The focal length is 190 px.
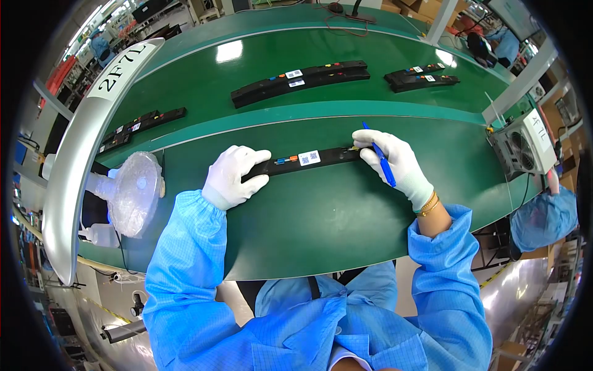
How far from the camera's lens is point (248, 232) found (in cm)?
31.8

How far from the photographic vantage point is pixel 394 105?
0.37m

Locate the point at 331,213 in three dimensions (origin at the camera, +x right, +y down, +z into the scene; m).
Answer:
(0.048, 0.036, 0.323)

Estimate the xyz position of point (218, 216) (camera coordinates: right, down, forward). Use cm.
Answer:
(-13.7, 3.8, 27.9)

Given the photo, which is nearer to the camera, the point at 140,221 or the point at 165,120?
the point at 140,221

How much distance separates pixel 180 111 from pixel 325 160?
396mm

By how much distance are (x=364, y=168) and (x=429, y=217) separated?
15.2cm

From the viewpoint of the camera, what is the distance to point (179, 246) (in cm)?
25.7

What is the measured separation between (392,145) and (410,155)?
4.0cm

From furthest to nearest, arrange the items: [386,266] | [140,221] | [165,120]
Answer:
[386,266] → [165,120] → [140,221]

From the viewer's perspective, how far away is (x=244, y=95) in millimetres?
366

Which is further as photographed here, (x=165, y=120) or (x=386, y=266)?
(x=386, y=266)

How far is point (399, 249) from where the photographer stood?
0.31m

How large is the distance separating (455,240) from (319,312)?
262mm

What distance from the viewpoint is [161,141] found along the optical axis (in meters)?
0.37

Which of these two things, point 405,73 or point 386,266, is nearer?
point 405,73

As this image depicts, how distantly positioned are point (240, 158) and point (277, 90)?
0.20 metres

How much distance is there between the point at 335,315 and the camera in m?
0.23

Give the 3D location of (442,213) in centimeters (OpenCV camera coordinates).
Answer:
(23.7, 3.5, 26.0)

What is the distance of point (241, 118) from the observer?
37.3cm

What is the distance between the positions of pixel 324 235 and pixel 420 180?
18.8cm

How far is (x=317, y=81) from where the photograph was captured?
1.271ft

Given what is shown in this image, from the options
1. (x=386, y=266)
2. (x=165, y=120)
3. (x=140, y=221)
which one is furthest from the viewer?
(x=386, y=266)
